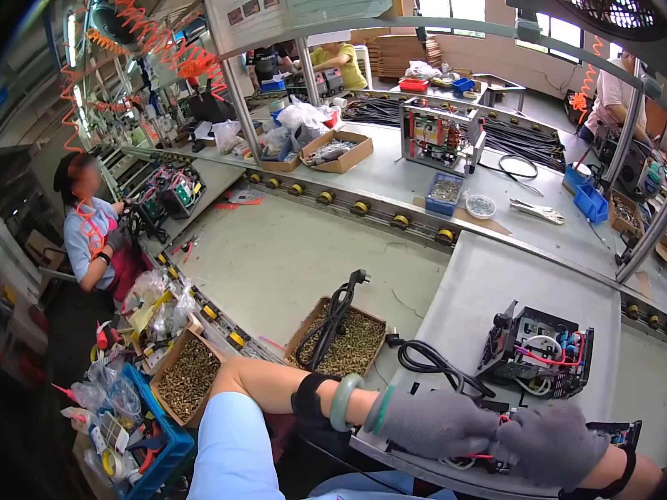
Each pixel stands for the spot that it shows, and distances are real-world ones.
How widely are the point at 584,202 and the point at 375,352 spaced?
87.3cm

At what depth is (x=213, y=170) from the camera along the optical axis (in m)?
1.26

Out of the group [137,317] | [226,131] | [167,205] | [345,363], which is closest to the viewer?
[345,363]

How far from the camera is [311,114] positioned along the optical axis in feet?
3.21

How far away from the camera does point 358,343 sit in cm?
58.4

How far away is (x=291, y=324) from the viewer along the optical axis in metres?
0.69

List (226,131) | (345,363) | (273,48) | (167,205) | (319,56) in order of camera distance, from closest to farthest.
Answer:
(345,363), (167,205), (226,131), (319,56), (273,48)

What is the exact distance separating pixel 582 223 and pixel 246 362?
100.8cm

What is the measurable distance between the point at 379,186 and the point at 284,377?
0.74m

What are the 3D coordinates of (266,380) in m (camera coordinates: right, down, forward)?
(-0.079, 0.150, 0.261)

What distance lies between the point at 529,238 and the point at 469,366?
419 mm

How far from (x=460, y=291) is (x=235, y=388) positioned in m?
0.52

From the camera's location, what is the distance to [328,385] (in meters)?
0.26

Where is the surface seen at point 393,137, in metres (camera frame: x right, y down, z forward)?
(0.265, -0.506, 1.051)

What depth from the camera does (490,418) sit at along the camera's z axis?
182 mm

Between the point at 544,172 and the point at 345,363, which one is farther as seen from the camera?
the point at 544,172

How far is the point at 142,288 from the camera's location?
71.3 cm

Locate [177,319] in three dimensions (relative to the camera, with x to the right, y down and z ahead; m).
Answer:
(-0.421, 0.185, 0.573)

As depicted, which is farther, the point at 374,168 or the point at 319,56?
the point at 319,56

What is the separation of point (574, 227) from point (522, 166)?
0.35 metres

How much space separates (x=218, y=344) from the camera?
22.90 inches

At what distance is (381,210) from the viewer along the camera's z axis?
0.82 metres

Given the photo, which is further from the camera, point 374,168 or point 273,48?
point 273,48
